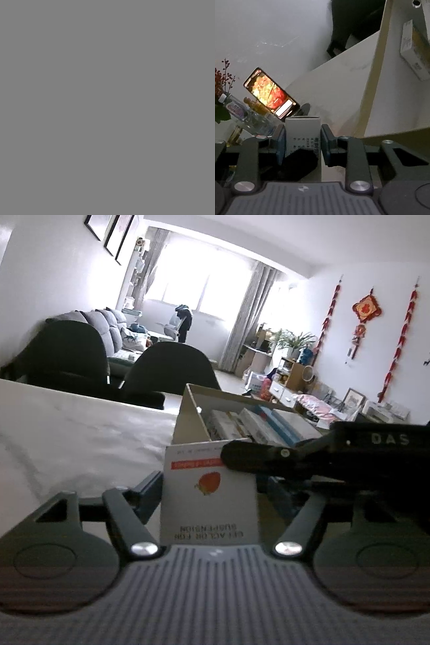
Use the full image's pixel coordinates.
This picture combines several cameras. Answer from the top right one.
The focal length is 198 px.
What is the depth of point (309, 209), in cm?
4.9
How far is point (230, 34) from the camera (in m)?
0.913
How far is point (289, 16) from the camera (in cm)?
114.2
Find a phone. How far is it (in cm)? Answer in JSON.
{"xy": [272, 94], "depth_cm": 54.1}
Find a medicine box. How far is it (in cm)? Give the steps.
Pixel: (302, 129)
Edges: (302, 115), (303, 149)
Apparent span = √((303 - 302)² + (149 - 115)²) = 34 px
True span ≈ 2.3 cm
Depth = focal length · true span / apparent span = 198 · 2.3 / 34 = 13.4 cm
